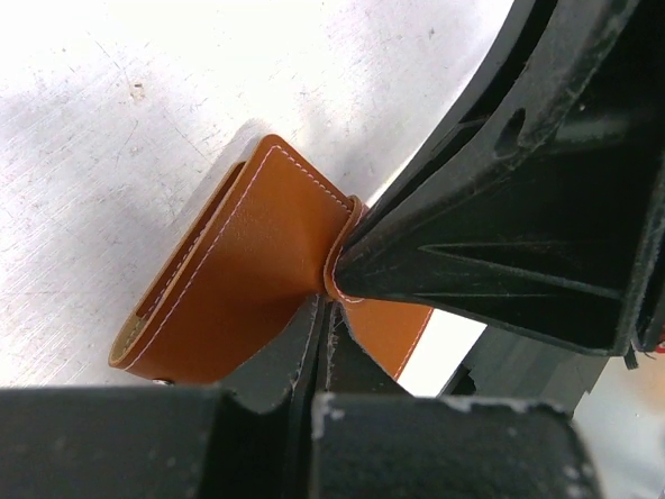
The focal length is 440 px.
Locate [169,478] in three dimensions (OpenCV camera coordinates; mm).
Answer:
(-11, 16, 30)

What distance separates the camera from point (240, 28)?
0.433 feet

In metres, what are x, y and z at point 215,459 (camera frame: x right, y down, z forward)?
(-0.010, 0.017, 0.036)

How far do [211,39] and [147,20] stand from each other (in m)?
0.017

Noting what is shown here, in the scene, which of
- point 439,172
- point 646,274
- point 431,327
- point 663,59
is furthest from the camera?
point 431,327

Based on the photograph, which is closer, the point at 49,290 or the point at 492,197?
the point at 492,197

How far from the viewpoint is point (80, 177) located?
0.378 feet

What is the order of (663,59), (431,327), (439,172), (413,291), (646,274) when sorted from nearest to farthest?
(663,59) < (646,274) < (439,172) < (413,291) < (431,327)

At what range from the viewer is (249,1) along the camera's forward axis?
132mm

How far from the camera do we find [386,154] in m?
0.175

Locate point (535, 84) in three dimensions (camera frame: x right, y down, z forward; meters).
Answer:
(0.035, -0.028, 0.075)

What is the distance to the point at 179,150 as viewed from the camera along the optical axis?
129mm

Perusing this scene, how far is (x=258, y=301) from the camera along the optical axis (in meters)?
0.138

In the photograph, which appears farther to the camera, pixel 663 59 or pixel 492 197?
pixel 492 197

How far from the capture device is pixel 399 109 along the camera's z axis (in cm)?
17.4

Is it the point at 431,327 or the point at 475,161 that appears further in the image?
the point at 431,327

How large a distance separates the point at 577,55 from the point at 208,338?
0.113 m

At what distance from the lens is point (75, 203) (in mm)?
116

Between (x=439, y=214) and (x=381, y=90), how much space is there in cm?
8.3

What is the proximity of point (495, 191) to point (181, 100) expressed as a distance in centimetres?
8.9

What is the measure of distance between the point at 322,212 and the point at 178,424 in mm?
117

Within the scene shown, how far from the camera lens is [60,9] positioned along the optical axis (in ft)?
0.349

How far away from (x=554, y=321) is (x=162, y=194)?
0.114m
